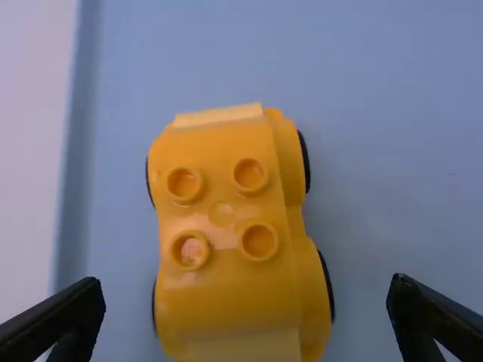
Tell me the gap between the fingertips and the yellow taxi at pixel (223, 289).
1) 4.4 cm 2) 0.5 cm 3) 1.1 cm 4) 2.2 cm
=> 4)
